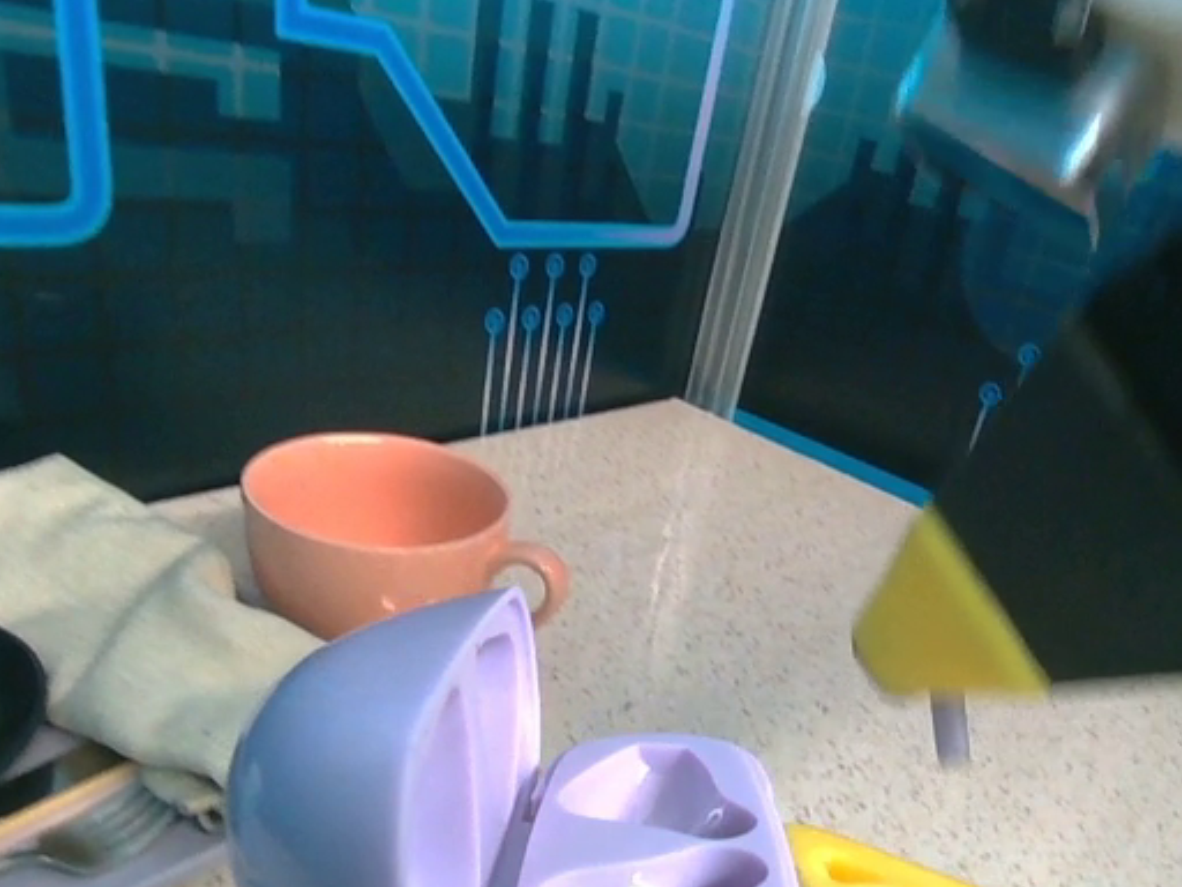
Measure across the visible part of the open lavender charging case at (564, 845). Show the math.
True size ≈ 3.9 cm
Edge pixels: (232, 845), (788, 845)
Apparent size = 788 − 232 = 556 px
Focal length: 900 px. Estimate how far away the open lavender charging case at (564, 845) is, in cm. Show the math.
Depth = focal length × true size ÷ apparent size = 900 × 3.9 ÷ 556 = 6.3 cm
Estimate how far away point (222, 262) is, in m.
0.48
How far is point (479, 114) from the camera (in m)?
0.57
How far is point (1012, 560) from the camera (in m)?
0.14
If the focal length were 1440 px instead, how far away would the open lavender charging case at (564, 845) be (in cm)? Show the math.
Depth = focal length × true size ÷ apparent size = 1440 × 3.9 ÷ 556 = 10.1 cm
